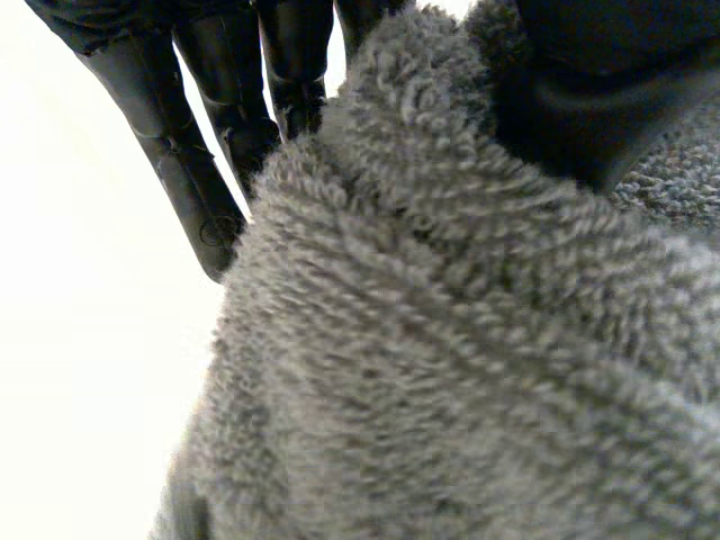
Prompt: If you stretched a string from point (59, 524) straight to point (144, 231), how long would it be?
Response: The distance is about 13.0 in.

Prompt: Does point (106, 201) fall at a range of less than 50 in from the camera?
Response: yes

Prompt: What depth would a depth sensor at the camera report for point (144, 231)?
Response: It's about 21.1 in away.

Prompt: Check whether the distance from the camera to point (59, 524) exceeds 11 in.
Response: yes

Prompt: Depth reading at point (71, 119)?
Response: Roughly 19.8 in.

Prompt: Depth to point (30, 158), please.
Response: 18.9 in, roughly.

